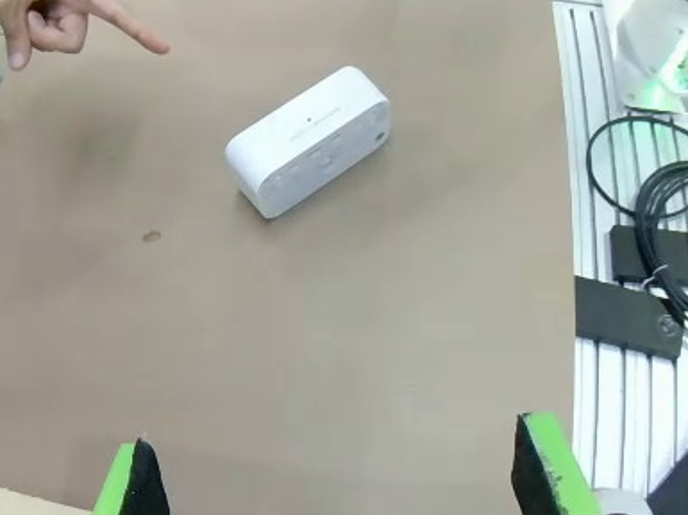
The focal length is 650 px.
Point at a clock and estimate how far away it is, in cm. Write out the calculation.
Pixel: (308, 140)
Endpoints: (239, 188), (382, 93)
Size in the image = √((382 - 239)² + (188 - 93)²) = 172 px
Real size ≈ 13.7 cm
Distance from the camera = focal length · real size / size in the image = 650 · 13.7 / 172 = 51.8 cm
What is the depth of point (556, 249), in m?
0.505
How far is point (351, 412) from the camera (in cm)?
47.2
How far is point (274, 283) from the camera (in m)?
0.523
